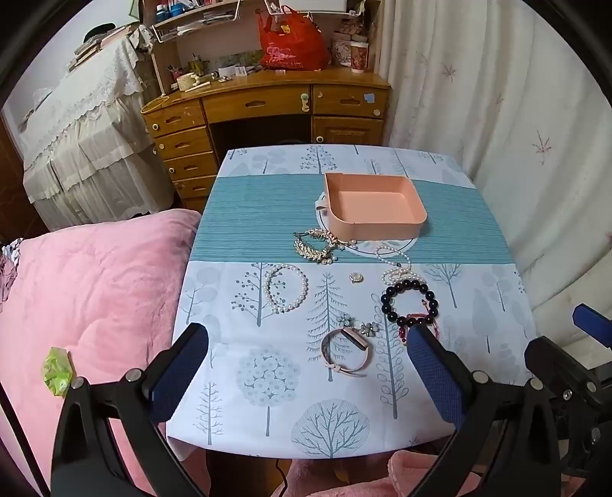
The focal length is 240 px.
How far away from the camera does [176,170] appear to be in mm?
1133

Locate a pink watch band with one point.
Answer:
(346, 354)

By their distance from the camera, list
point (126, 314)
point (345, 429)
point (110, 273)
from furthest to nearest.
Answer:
point (110, 273) → point (126, 314) → point (345, 429)

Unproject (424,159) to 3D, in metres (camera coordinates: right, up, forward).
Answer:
(0.332, 0.276, 0.548)

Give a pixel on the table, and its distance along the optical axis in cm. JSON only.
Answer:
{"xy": [478, 214], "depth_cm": 43.8}

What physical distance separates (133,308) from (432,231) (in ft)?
2.356

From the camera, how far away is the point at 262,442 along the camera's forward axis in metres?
0.237

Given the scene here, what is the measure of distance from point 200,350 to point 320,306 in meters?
0.255

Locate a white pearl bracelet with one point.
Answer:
(286, 288)

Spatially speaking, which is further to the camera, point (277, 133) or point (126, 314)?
point (277, 133)

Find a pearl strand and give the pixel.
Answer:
[398, 268]

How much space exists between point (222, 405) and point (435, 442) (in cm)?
31.2

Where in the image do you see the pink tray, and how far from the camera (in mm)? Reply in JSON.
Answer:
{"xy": [383, 226], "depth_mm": 368}

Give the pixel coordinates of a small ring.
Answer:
[356, 278]

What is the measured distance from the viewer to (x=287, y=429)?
0.814 ft

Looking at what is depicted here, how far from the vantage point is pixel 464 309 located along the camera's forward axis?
32.4cm

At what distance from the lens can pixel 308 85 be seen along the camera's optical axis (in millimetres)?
798

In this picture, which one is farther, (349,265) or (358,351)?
(349,265)

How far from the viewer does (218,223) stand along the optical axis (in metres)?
0.434

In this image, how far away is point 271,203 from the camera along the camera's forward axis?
45.6 cm

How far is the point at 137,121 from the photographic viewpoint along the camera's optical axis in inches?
33.84

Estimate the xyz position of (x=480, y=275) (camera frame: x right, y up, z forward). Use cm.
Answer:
(33.4, -3.2, 35.4)

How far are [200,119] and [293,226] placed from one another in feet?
2.961
